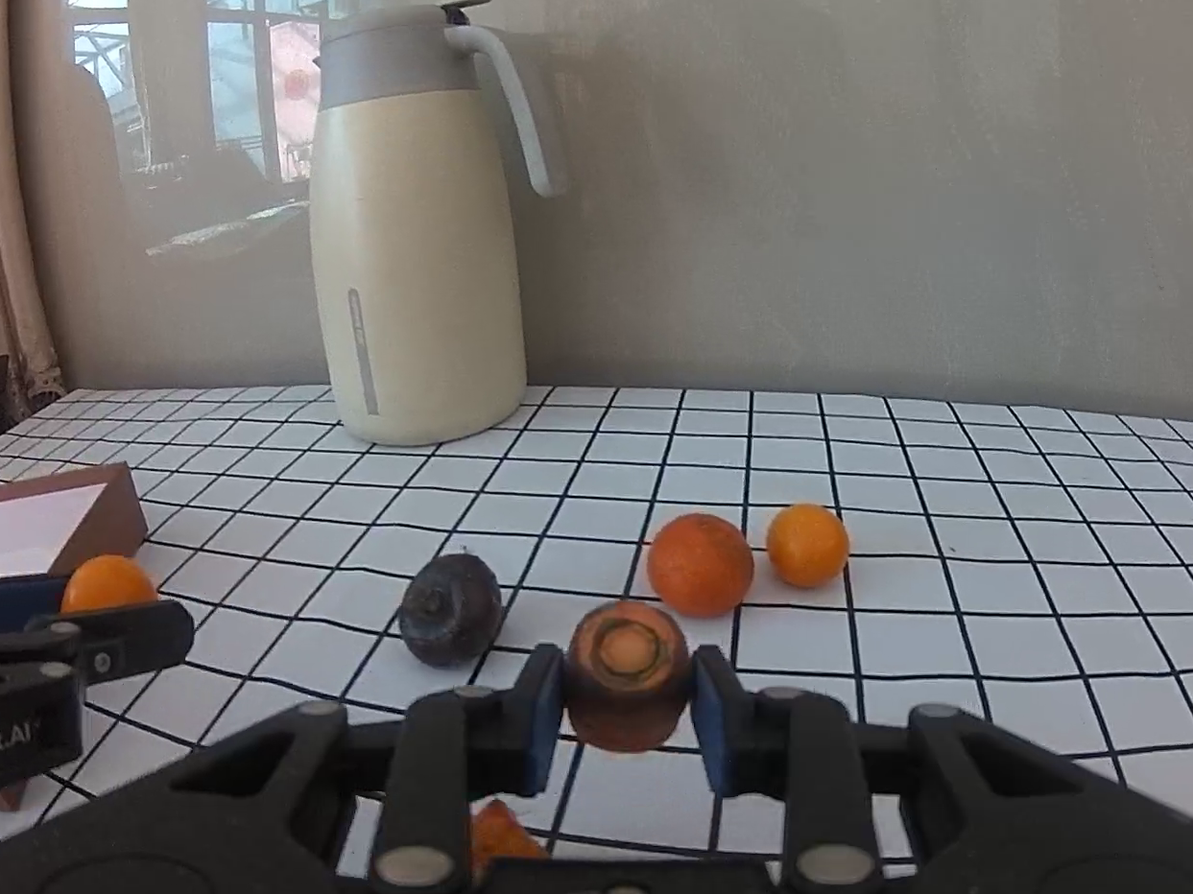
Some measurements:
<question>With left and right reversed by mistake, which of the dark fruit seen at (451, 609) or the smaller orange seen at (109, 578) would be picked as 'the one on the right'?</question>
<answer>The smaller orange</answer>
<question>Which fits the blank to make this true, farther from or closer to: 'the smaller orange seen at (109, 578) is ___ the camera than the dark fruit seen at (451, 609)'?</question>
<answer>Closer to</answer>
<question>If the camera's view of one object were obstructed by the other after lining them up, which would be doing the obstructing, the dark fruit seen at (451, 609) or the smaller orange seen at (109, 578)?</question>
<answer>The smaller orange</answer>
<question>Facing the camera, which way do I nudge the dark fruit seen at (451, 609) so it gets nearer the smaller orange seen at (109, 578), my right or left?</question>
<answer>Right</answer>
